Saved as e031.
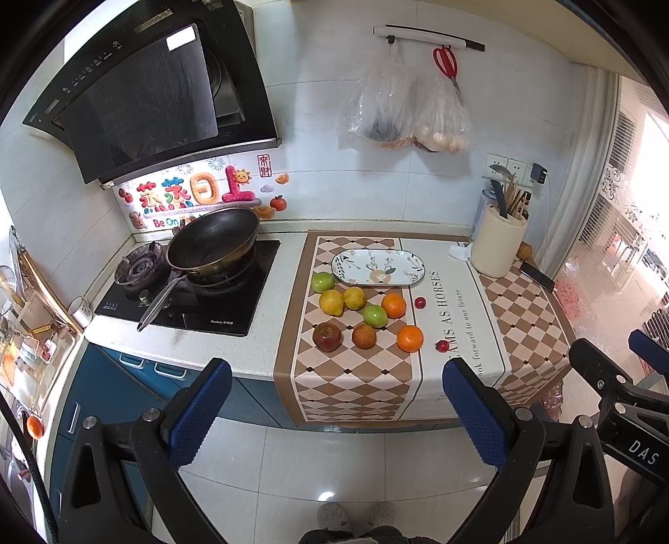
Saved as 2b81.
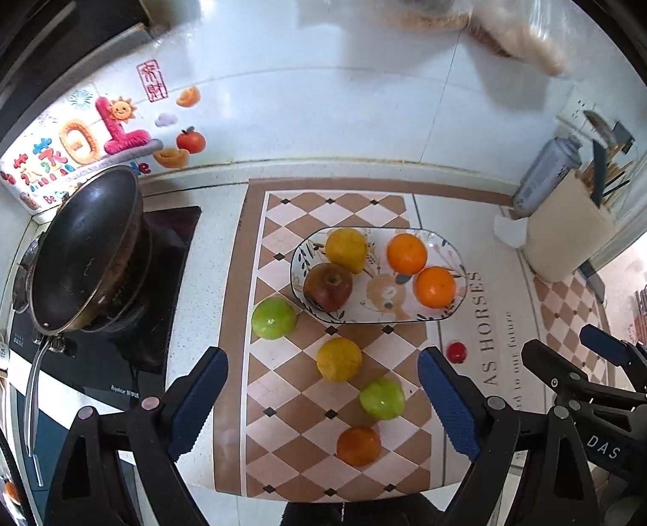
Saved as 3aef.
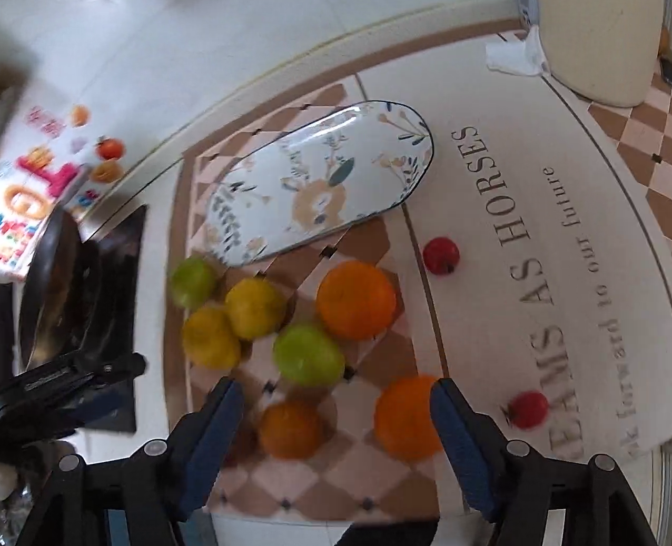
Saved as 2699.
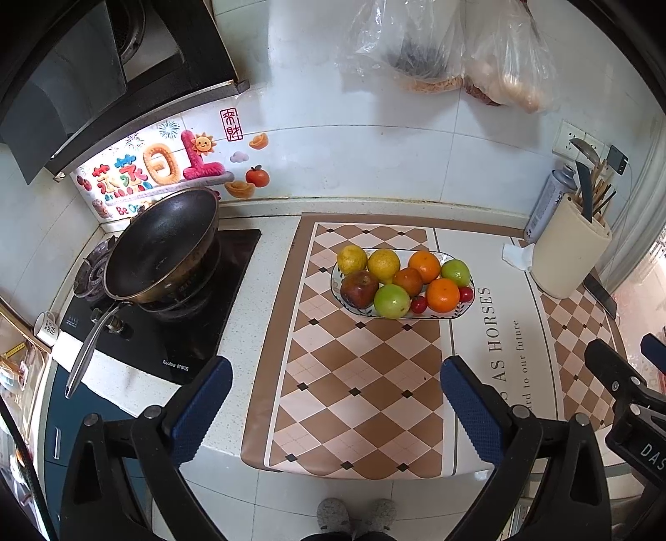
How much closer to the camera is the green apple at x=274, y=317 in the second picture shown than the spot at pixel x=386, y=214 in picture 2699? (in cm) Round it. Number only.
29
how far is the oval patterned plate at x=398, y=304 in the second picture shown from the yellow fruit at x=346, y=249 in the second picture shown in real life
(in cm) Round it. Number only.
11
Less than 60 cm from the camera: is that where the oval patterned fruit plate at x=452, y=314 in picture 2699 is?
yes
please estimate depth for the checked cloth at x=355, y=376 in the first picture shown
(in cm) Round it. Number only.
53
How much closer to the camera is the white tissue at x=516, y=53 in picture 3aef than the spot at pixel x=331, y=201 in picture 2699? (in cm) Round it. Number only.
30
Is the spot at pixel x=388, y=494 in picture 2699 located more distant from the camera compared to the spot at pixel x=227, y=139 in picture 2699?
yes
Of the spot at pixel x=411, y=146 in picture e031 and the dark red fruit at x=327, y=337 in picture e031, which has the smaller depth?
dark red fruit at x=327, y=337 in picture e031
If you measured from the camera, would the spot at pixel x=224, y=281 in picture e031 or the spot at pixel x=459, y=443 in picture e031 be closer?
spot at pixel x=224, y=281 in picture e031
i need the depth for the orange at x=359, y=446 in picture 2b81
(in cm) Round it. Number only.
24
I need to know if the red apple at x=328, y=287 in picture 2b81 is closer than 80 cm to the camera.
yes
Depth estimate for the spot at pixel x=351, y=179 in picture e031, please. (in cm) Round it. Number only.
79
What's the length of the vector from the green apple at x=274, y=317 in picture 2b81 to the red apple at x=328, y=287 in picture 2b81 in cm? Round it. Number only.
8
